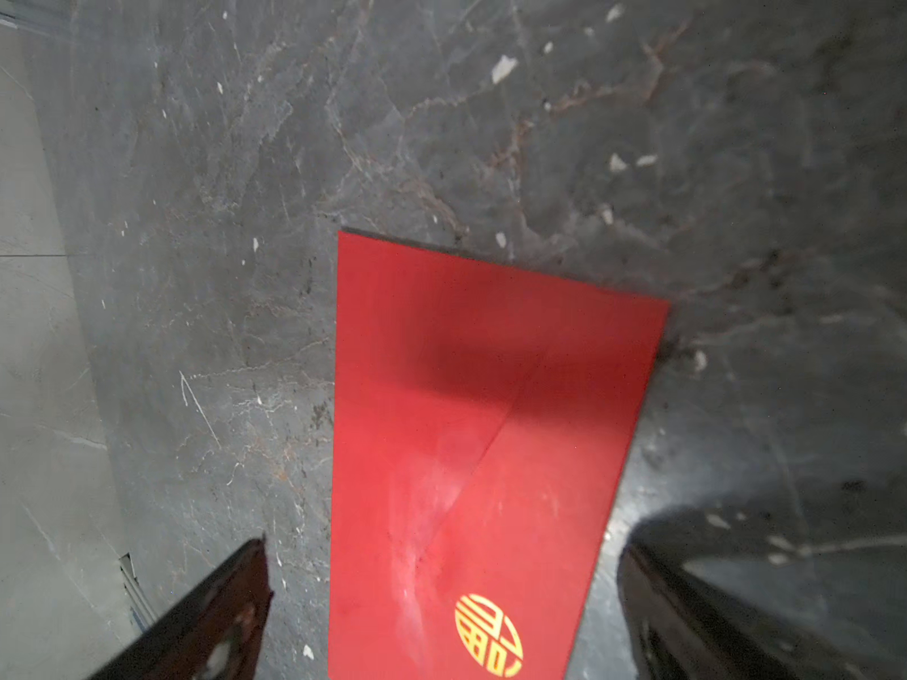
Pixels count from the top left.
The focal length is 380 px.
Q: With y measured downward from the top of the image, whose center has the lower y number, the bright red paper envelope located at <493, 364> or the gold emblem located at <489, 638>?
A: the bright red paper envelope
Q: Plotting raw top-origin pixel (x, y) centers on a standard y-up chart, which point sits nearer the chart's top, the bright red paper envelope located at <493, 364> or the gold emblem located at <489, 638>?
A: the gold emblem
